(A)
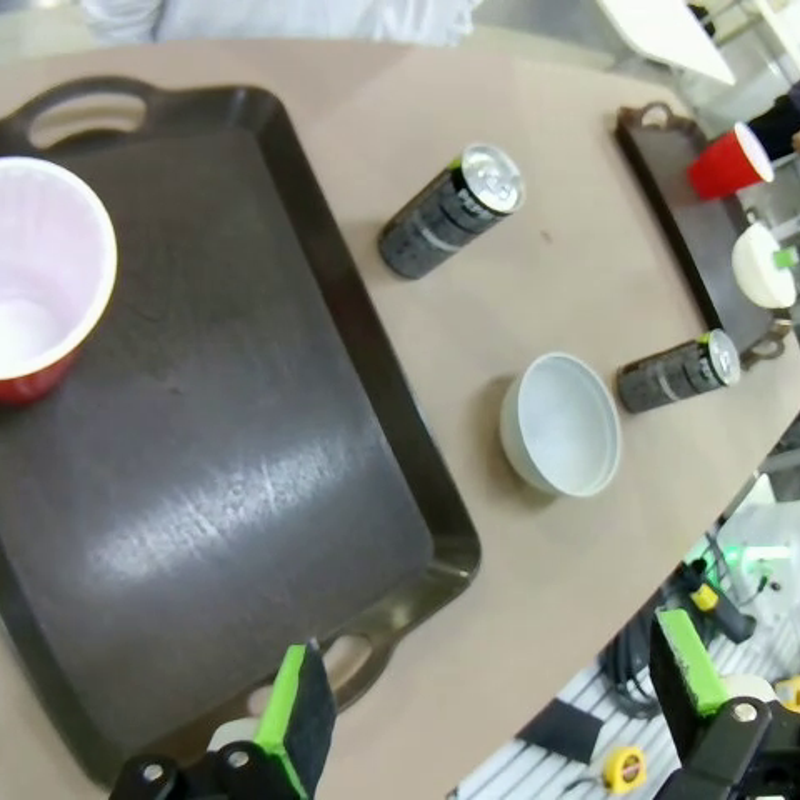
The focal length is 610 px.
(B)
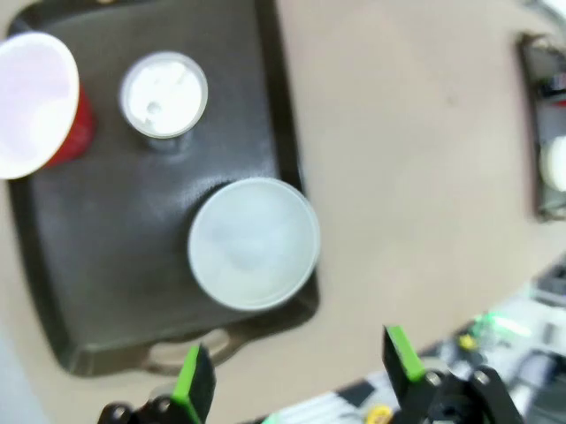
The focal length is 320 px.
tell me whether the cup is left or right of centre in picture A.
left

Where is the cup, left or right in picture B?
left

